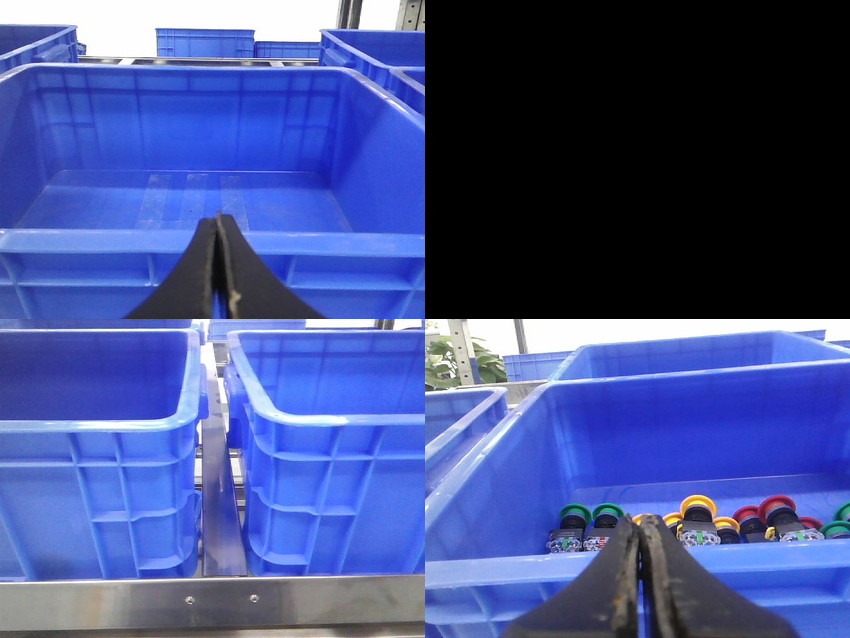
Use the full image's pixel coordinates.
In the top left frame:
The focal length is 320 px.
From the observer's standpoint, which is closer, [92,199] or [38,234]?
[38,234]

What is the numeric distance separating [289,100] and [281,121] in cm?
3.0

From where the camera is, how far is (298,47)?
1.349 m

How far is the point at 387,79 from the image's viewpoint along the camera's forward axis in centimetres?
40.7

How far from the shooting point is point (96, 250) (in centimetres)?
15.0

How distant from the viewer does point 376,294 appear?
0.178 metres

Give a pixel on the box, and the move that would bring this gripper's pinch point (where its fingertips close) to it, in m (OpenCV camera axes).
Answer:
(372, 243), offset (0.073, 0.011, 0.037)

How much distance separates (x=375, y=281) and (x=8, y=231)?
0.184 meters

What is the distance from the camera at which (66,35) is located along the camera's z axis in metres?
0.637

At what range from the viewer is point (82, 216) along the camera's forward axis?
15.44 inches

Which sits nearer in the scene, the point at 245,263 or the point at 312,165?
the point at 245,263

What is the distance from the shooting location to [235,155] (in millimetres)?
470

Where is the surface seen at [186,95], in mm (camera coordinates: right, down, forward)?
(-38, -75, 427)

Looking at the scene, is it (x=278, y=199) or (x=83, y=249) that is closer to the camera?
(x=83, y=249)

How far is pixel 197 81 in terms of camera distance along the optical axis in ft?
1.370

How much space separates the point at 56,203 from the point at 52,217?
0.030m

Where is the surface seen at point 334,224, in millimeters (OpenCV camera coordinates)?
(138, 82, 375)

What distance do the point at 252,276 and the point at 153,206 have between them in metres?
0.343
